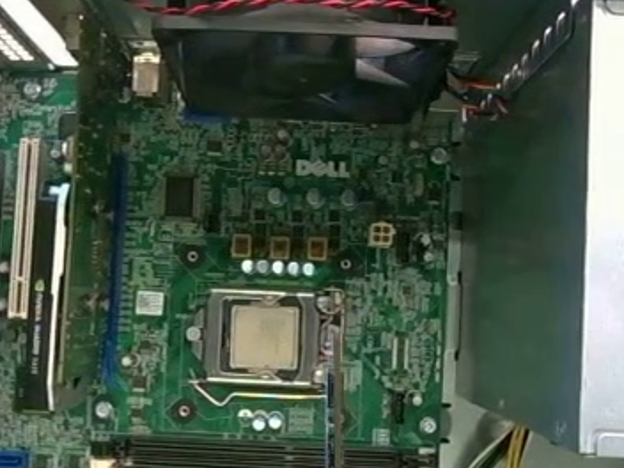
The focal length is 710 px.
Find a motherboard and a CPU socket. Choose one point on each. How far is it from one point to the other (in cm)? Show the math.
Motherboard: at (158, 259), depth ≈ 34.3 cm
CPU socket: at (261, 334), depth ≈ 33.6 cm
Difference across the image ≈ 6.2 cm
Depth difference = 34.3 - 33.6 = 0.7 cm
Total distance = √(difference across the image² + depth difference²) = √(6.2² + 0.7²) = 6.2 cm
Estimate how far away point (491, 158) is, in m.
0.306
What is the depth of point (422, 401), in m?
0.341
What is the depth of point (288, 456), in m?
0.334
